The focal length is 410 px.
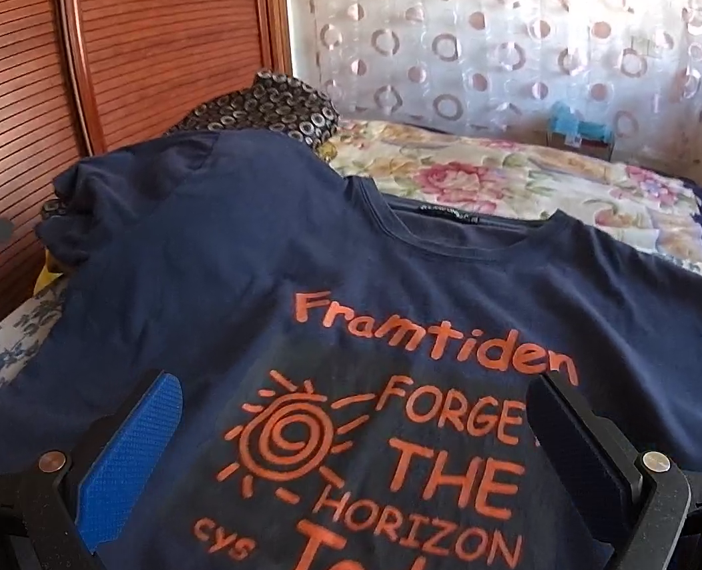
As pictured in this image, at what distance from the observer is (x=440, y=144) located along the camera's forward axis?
1.237m

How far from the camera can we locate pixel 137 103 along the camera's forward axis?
0.888 metres

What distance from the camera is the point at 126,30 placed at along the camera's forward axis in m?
0.765

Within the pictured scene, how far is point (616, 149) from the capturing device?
5.265 feet

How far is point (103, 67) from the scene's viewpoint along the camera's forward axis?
75.0 centimetres

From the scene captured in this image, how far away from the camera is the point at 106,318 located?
0.904 ft

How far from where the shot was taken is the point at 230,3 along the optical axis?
1.030 metres

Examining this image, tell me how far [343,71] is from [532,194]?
1536 millimetres

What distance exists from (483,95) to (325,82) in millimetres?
880

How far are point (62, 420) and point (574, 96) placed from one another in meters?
2.080

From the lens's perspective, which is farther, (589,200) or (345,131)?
(345,131)

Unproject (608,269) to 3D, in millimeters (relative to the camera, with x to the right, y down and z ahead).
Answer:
(200, -9, 285)

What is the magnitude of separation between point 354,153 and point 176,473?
110.1cm

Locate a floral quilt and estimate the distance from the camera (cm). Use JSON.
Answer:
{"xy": [503, 182], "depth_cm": 100.9}

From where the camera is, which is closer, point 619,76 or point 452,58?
point 619,76

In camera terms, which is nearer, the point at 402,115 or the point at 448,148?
the point at 448,148

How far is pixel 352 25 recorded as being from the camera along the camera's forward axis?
189.6cm

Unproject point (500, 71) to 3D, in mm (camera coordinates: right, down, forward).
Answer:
(700, -994, 1713)

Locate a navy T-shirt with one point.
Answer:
[424,308]
